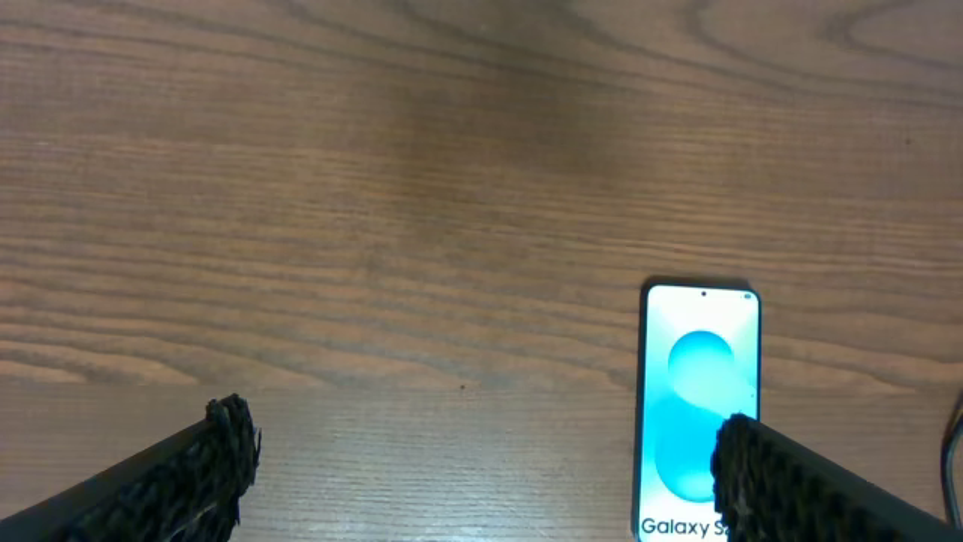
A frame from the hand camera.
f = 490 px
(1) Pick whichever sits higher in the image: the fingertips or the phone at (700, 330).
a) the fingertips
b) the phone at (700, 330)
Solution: b
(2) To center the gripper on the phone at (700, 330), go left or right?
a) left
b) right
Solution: b
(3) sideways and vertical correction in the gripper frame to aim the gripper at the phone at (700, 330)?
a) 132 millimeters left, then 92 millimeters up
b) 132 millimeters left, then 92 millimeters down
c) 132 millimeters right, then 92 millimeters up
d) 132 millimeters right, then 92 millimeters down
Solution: d
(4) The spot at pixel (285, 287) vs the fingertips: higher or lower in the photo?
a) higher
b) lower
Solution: a
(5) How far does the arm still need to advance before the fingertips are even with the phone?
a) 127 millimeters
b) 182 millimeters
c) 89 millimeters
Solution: b
